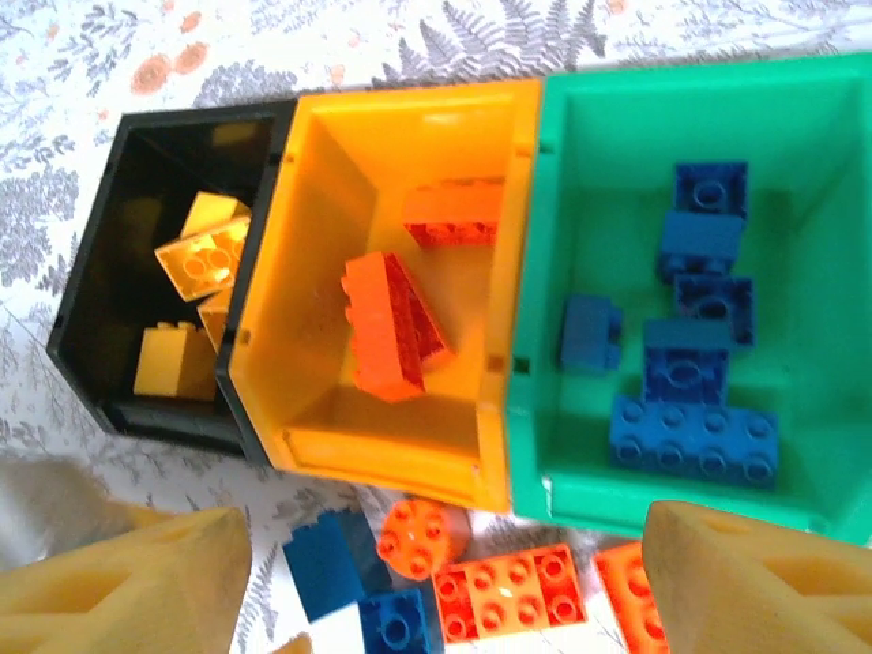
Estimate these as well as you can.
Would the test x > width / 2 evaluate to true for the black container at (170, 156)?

no

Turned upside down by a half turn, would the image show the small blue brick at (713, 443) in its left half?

yes

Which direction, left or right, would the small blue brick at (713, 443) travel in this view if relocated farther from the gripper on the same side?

right

